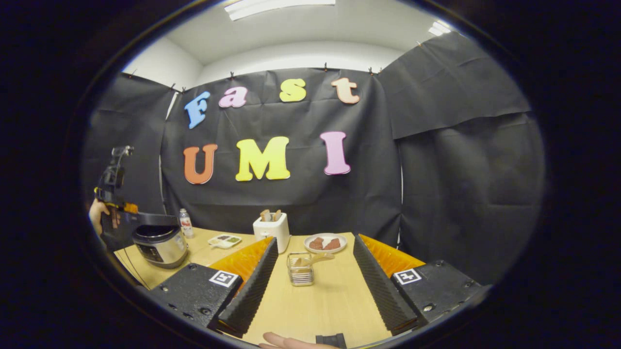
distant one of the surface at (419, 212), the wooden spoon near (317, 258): the surface at (419, 212)
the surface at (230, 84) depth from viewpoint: 0.937m
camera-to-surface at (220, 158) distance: 0.904m
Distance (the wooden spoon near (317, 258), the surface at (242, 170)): 0.792m
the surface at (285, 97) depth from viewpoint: 0.992m
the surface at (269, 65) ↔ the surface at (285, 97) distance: 0.516m
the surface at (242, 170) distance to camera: 0.926m
